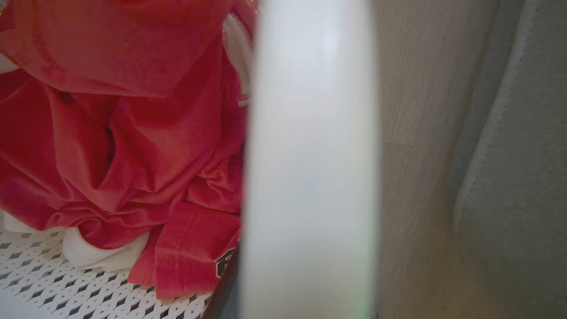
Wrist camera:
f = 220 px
**The surface at (407, 253) closer than 0.2 m to the lens?**
no

**Is the surface at (433, 95) nearer to the camera than the surface at (374, 191), or the other way round?**
surface at (433, 95)

**Which of the two, the surface at (506, 274) or the surface at (381, 68), is further from the camera?**
surface at (381, 68)

**Can you tell me which is farther away, the surface at (410, 74) or the surface at (467, 289)?**
surface at (467, 289)

**What is the true 3D distance from the surface at (407, 253) to the surface at (410, 74), in metres?**
0.273

**Taking depth into account, what's the distance between the surface at (381, 68) and the surface at (467, 289), in metres?**
0.400

